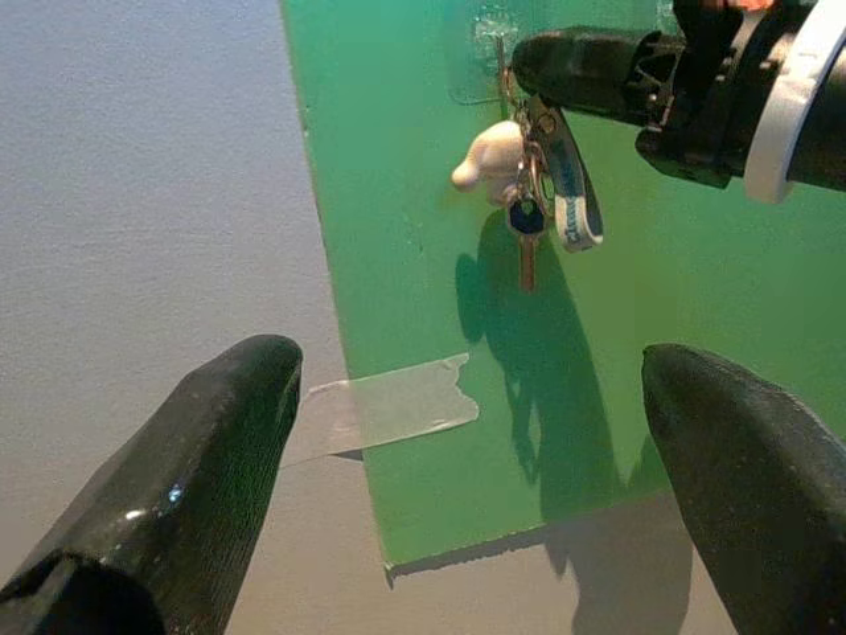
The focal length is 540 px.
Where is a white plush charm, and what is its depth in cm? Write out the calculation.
Position in the image: (495, 155)
Endpoints: (482, 181), (511, 120)
Span in the image = sqrt((511 - 482)^2 + (181 - 120)^2) = 68 px
Actual span ≈ 3.1 cm
Distance from the camera = focal length * actual span / span in the image = 540 * 3.1 / 68 = 24.6 cm
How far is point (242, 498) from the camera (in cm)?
7.6
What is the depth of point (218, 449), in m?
0.07
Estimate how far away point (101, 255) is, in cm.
26.0
